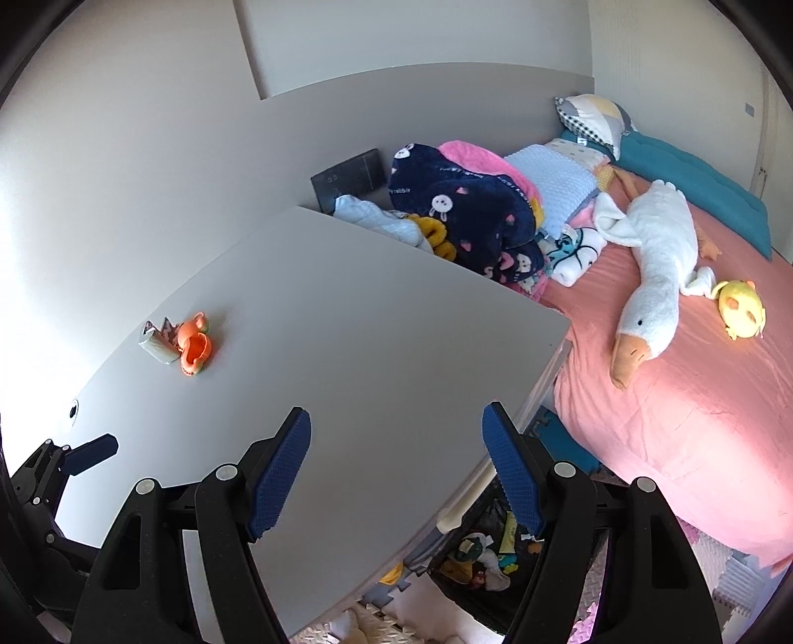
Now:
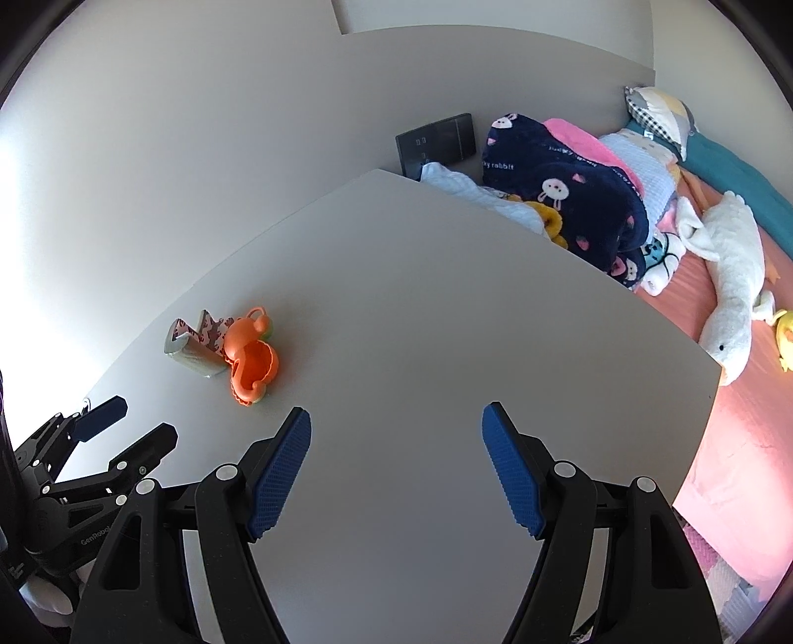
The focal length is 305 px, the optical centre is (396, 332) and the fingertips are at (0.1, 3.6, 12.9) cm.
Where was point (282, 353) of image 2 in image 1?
[215, 342]
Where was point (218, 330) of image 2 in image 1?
[175, 331]
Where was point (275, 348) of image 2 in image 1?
[211, 339]
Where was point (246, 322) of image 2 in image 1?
[191, 322]
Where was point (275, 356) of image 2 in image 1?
[209, 343]
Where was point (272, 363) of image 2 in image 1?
[206, 346]
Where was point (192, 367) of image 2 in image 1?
[156, 355]
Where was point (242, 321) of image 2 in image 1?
[189, 322]
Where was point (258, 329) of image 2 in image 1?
[199, 326]
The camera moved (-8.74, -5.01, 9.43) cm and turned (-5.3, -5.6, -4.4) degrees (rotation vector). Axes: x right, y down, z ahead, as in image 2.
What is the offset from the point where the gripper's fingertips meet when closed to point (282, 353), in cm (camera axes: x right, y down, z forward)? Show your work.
Match in image 1: (215, 342)
Lens distortion: significant, but it mostly cancels in the depth
Without the rotation = (215, 342) rotated by (5.3, 5.6, 4.4) degrees = (254, 302)
Shift in y = 302 - 353 = -51 px
Pixels from centre = 302 - 332 = -30 px
Depth = (focal length * move down - pixels from centre * move ahead) / shift = (305 * (-5.01) - (-30) * 9.43) / (-51) = (-1528.05 - (-282.9)) / (-51) = -1245.15 / (-51) = 24.4 cm
Right of the camera ~ -9.6 cm
Down from the camera ~ 1.7 cm
Offset = (right, down, depth) - fingertips = (-9.6, 1.7, 24.4) - (0.1, 3.6, 12.9) = (-9.7, -1.9, 11.5) cm
Between the fingers? no
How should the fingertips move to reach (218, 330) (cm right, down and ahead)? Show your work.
Match in image 1: (175, 331)
Lens distortion: too large to triangulate
Depth by eye ~ 24.6 cm
Right of the camera ~ -16.3 cm
Down from the camera ~ -0.2 cm
Offset = (right, down, depth) - fingertips = (-16.3, -0.2, 24.6) - (0.1, 3.6, 12.9) = (-16.4, -3.8, 11.7) cm
Between the fingers? no
